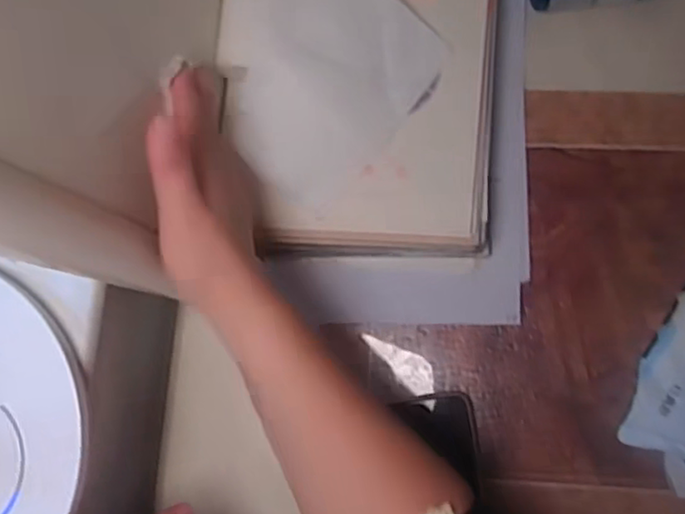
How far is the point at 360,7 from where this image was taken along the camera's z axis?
17.68 inches

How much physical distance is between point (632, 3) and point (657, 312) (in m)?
0.239

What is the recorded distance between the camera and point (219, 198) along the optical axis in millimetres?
362

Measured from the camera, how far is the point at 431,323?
497 mm

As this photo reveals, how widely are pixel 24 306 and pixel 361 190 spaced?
21.6cm

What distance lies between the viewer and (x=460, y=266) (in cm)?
48.9

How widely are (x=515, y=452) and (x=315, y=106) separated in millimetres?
287

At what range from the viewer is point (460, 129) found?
0.451 m

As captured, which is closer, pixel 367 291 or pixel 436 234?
pixel 436 234

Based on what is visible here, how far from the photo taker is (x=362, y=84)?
1.489 feet

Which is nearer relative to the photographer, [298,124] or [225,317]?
[225,317]

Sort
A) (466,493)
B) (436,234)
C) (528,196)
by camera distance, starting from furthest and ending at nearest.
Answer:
(528,196)
(436,234)
(466,493)

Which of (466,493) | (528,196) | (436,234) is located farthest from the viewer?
(528,196)

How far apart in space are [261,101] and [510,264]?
21.4 centimetres

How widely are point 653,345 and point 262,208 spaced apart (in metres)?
0.289

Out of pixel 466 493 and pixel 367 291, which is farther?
pixel 367 291

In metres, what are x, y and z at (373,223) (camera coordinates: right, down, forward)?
(0.023, -0.023, 0.458)

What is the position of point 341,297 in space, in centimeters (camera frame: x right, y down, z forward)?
(0.0, 3.1, 50.4)

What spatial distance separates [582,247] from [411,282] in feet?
0.438

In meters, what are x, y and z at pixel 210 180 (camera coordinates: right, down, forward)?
(-0.070, -0.041, 0.365)

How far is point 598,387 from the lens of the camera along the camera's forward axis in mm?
463

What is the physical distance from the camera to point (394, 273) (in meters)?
0.499

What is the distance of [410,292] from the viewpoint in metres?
0.499
